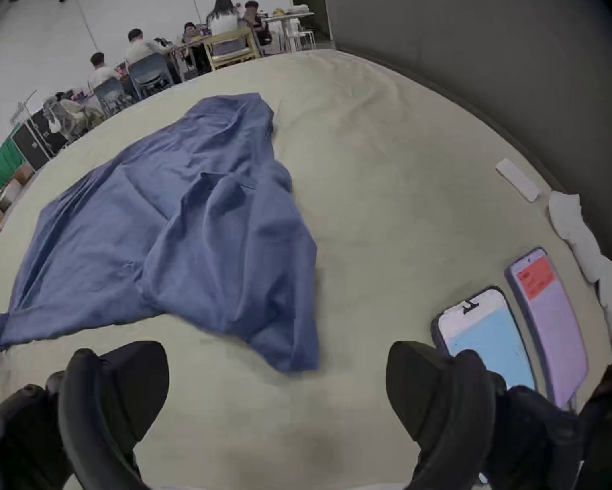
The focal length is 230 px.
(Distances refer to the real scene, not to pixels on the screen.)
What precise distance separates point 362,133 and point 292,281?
26.7 centimetres

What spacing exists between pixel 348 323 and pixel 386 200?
0.139m

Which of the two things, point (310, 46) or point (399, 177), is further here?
point (310, 46)

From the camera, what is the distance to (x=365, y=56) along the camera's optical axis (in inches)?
26.29

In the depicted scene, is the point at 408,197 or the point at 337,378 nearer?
the point at 337,378

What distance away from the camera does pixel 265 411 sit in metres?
0.137

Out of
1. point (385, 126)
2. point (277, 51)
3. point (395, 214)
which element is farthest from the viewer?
point (277, 51)

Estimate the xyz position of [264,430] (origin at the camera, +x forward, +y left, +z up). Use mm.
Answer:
(128, 25, -134)

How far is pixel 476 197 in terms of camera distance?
23.3 centimetres

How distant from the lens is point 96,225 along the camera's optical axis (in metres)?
0.265

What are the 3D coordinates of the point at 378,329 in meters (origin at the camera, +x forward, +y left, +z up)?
(0.167, -0.058, -0.065)

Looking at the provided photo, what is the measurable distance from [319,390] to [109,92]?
3.895 meters

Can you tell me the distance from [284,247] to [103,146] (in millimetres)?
804

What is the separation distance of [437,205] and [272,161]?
208mm

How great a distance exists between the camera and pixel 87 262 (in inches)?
8.60

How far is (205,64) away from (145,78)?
1.695 meters

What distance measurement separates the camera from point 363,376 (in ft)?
0.483

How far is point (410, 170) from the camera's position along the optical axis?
264 mm

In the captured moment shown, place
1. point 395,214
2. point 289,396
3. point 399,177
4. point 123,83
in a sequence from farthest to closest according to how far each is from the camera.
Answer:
point 123,83, point 399,177, point 395,214, point 289,396

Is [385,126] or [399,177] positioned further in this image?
[385,126]

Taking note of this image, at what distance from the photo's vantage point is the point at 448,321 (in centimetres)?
15.3

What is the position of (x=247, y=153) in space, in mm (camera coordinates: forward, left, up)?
(295, 78, 128)

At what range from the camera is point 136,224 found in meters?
0.248
